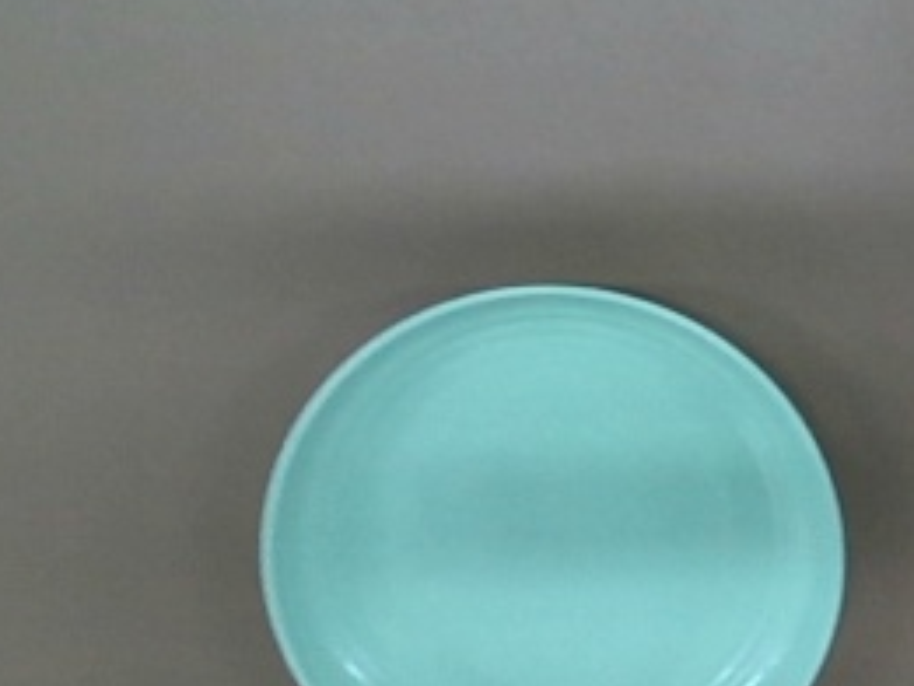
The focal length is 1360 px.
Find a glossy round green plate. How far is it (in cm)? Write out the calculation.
Location: (551, 540)
Endpoints: (260, 556), (842, 556)
Span in the image = 842 − 260 = 582 px
Actual span ≈ 19.7 cm
Depth = focal length × actual span / span in the image = 1360 × 19.7 / 582 = 46.0 cm
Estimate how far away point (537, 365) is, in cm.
46.4
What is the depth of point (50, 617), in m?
0.490
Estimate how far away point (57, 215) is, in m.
0.456
